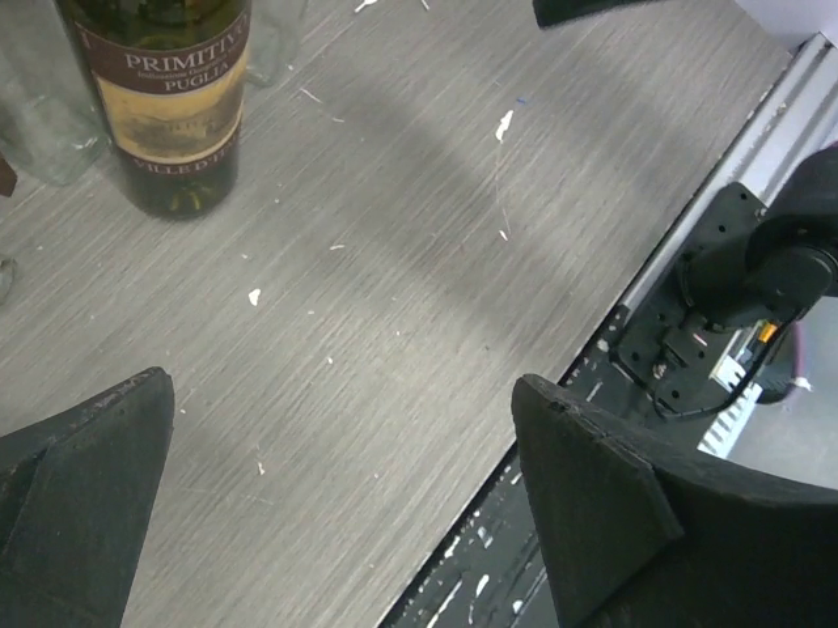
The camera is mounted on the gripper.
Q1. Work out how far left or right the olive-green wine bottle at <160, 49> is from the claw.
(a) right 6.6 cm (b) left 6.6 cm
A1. b

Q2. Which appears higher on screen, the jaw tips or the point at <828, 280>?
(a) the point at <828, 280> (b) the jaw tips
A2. a

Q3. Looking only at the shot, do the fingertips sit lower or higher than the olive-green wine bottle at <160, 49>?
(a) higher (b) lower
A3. b

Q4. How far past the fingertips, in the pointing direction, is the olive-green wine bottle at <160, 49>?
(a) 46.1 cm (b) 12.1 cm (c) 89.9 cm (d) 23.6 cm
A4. b

